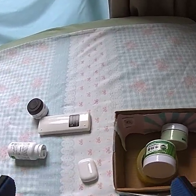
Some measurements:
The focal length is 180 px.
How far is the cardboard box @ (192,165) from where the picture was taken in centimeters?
roughly 39.5 centimetres

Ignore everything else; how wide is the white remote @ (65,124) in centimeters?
roughly 5.8 centimetres

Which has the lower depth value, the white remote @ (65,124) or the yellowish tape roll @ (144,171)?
the yellowish tape roll

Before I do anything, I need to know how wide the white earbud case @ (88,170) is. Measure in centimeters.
roughly 4.6 centimetres

